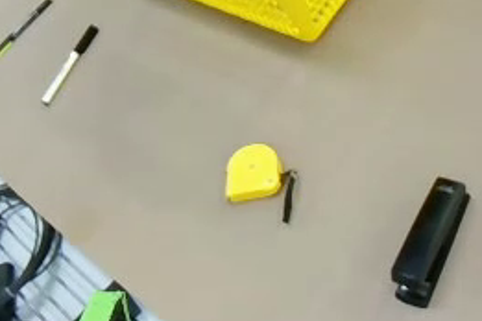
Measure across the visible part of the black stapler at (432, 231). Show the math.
True size: about 11.9 cm
Edges: (404, 302), (452, 182)
Size in pixels = sqrt((452 - 404)^2 + (302 - 182)^2) = 129 px
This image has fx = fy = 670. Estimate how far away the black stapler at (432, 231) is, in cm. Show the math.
Depth = focal length * true size / size in pixels = 670 * 11.9 / 129 = 61.8 cm
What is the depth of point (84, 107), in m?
0.874
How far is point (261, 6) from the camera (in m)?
0.768
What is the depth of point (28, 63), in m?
0.967
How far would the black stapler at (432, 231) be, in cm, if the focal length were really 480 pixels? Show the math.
Depth = focal length * true size / size in pixels = 480 * 11.9 / 129 = 44.3 cm
